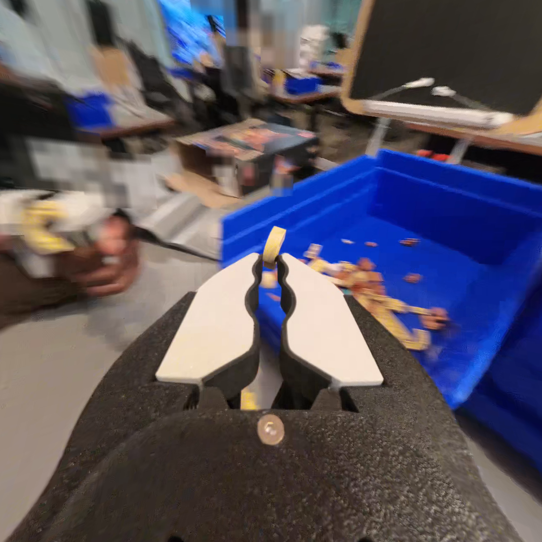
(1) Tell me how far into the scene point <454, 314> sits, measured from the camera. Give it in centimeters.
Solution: 23.0 centimeters
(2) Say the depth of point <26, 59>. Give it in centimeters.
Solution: 349.9 centimeters
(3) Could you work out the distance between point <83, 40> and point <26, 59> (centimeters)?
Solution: 96.1 centimeters
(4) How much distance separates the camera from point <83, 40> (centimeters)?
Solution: 388.2 centimeters
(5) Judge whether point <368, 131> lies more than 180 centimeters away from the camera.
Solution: yes
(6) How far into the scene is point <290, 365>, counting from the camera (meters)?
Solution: 0.072 meters
